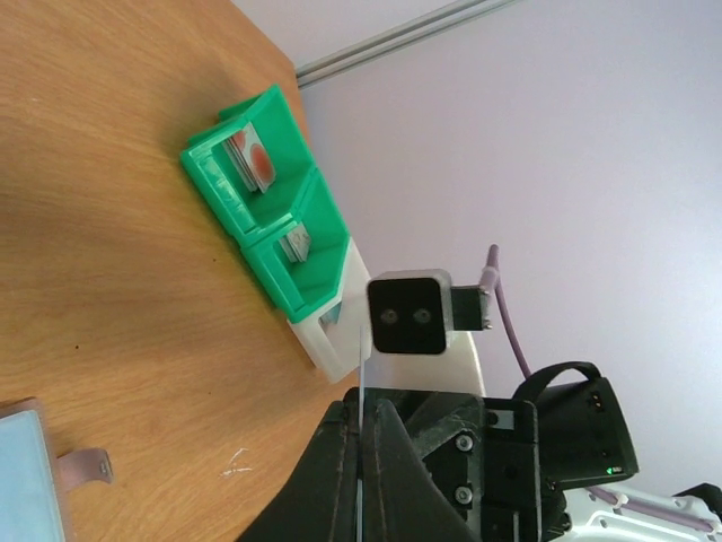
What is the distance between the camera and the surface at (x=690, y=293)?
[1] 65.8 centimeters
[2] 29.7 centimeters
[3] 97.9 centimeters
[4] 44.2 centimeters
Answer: 1
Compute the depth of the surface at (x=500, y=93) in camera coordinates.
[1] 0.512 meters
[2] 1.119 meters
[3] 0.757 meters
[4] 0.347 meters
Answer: 3
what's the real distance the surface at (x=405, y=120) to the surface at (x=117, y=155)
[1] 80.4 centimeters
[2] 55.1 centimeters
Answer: 2
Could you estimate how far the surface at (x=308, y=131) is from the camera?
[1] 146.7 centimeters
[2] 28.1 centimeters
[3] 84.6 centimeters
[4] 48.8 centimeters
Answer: 3
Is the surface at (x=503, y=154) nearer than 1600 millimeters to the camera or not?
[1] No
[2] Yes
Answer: 2
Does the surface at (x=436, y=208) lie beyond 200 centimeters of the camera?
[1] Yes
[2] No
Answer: 2
